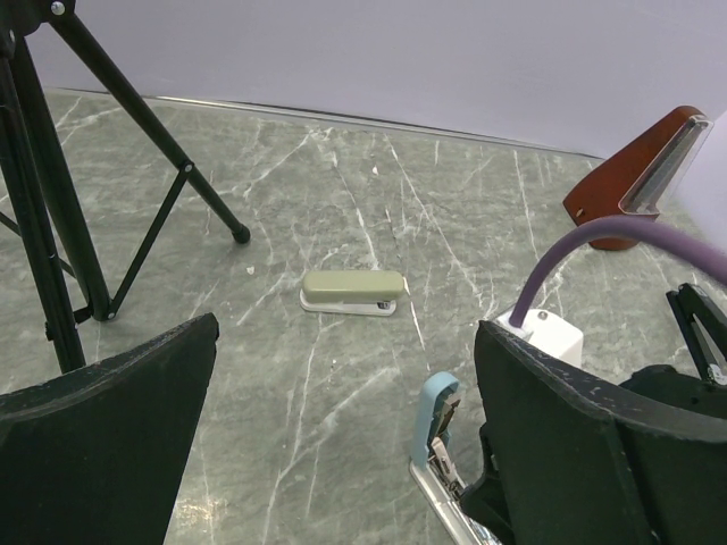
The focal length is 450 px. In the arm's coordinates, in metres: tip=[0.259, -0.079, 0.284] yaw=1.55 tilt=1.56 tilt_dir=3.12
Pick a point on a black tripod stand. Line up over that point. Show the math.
Black tripod stand: at (31, 186)
Going straight down, the gripper lands at: (260, 502)
Gap right in the image ≈ -0.149 m
Gap up in the image ≈ 0.088 m
Image right, in the arm's axes = (cos(yaw), sin(yaw)) = (cos(1.55), sin(1.55)) = (0.021, 1.000)
Image up, in the arm's axes = (-sin(yaw), cos(yaw)) = (-1.000, 0.021)
Move = gap right × image right + gap up × image up = -0.149 × (0.021, 1.000) + 0.088 × (-1.000, 0.021) = (-0.091, -0.147) m
Target = tip + move = (0.259, -0.079) + (-0.091, -0.147) = (0.168, -0.226) m
Length of the move = √((-0.091)² + (-0.147)²) = 0.173 m
Already lined up (within 0.02 m)? 0.173 ≥ 0.02, so no
